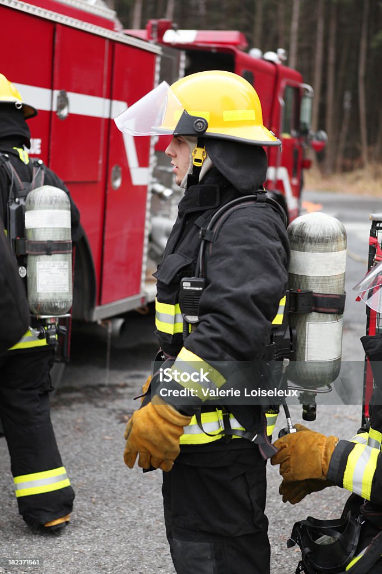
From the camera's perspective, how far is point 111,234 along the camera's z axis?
16.7 ft

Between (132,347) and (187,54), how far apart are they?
10.3 feet

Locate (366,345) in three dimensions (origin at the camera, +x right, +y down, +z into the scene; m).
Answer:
(0.53, 0.17, 2.14)

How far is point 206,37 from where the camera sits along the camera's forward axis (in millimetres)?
7156

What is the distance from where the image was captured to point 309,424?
15.6 ft

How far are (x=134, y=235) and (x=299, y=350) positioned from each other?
10.9ft

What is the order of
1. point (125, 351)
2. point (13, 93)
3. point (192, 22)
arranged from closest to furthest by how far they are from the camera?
point (13, 93) → point (125, 351) → point (192, 22)

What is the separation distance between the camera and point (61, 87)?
4262 mm

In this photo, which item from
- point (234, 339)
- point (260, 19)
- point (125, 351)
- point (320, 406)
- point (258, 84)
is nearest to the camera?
point (234, 339)

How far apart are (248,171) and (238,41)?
5.46m

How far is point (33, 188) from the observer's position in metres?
3.29

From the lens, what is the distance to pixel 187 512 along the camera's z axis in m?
2.18

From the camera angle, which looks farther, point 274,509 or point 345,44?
point 345,44

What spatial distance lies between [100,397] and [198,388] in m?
3.29

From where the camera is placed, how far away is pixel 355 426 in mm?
4711

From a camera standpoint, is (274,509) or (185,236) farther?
(274,509)

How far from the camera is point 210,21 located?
32594 mm

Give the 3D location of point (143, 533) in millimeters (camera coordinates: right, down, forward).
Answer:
(-222, 1142, 3311)

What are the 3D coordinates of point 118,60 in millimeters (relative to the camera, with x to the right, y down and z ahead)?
(-494, -1540, 4863)

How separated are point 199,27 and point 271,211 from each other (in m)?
34.0

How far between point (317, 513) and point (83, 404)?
6.67 feet

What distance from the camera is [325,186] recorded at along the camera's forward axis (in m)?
29.8

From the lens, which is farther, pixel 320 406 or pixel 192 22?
pixel 192 22
